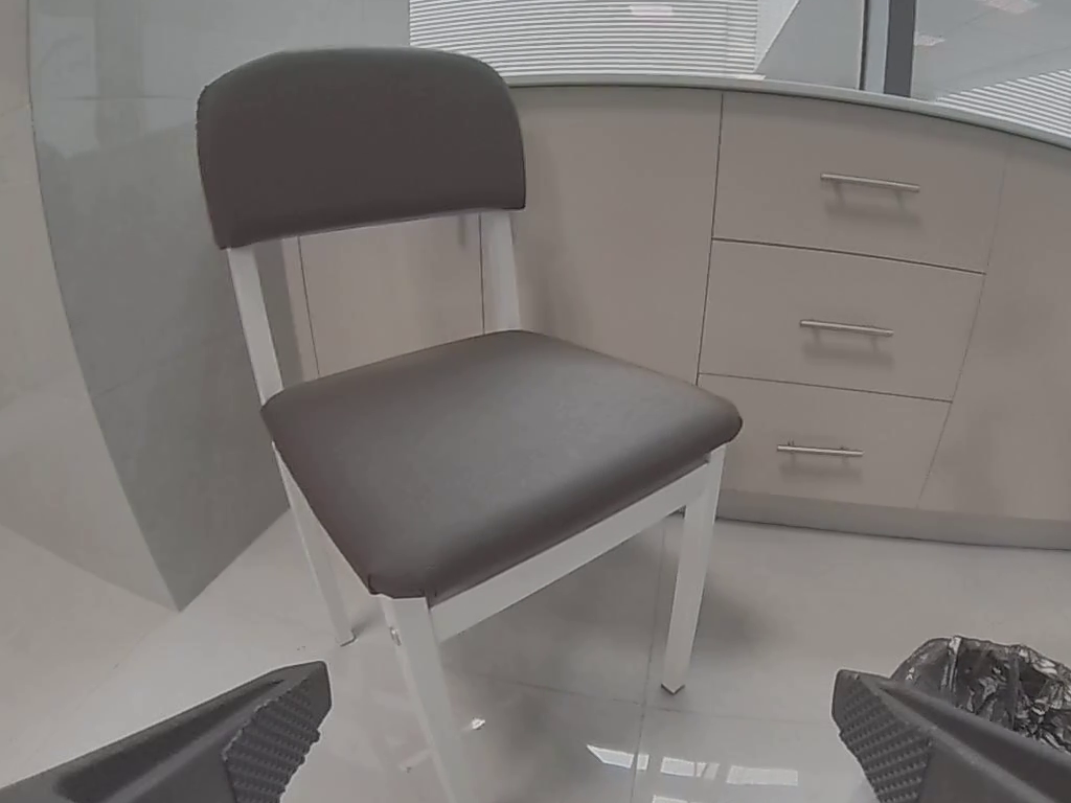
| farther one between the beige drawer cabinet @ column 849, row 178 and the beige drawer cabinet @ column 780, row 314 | The beige drawer cabinet @ column 780, row 314 |
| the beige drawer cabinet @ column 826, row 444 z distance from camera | 90.7 cm |
